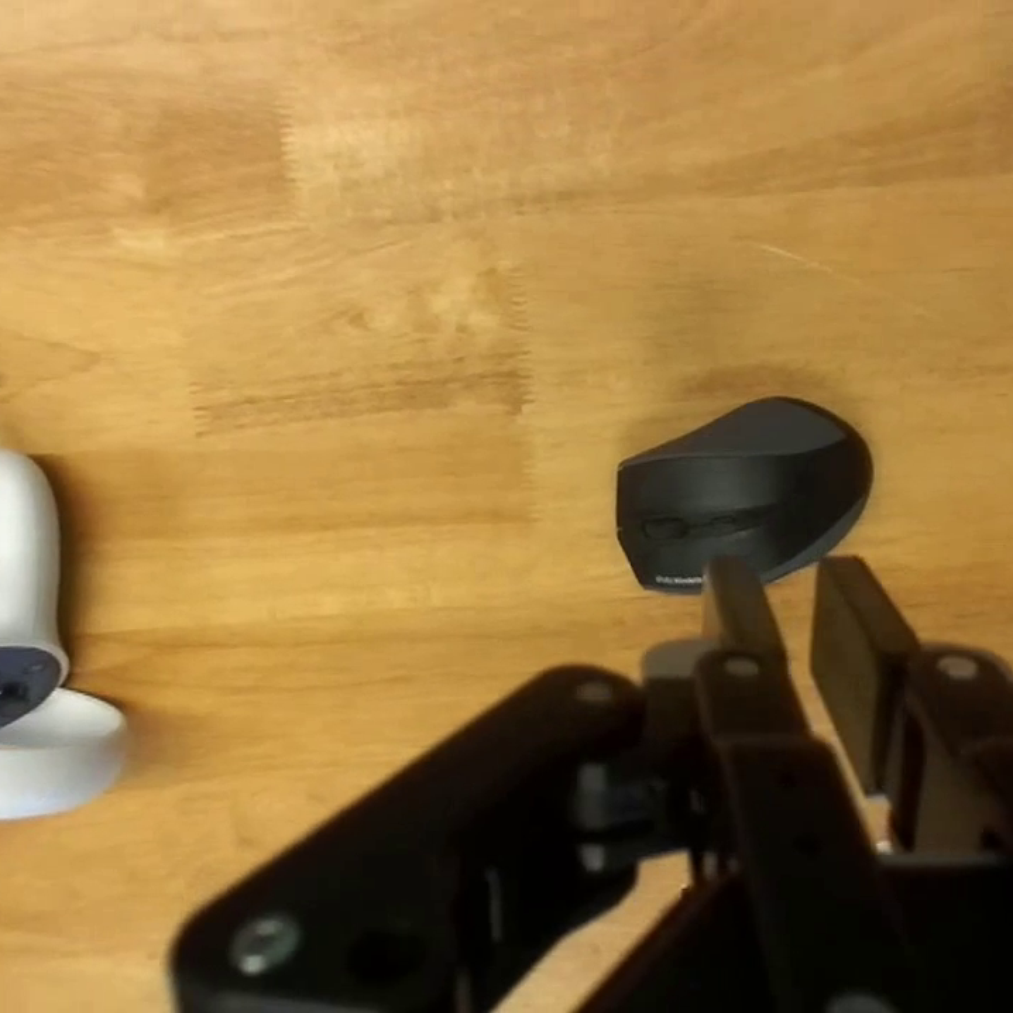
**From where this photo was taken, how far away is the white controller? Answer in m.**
Approximately 0.402 m

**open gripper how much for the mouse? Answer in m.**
Approximately 0.067 m

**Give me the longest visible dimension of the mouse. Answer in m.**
Approximately 0.103 m

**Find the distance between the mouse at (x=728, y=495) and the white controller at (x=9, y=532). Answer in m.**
Approximately 0.278 m

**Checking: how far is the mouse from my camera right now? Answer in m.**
Approximately 0.392 m

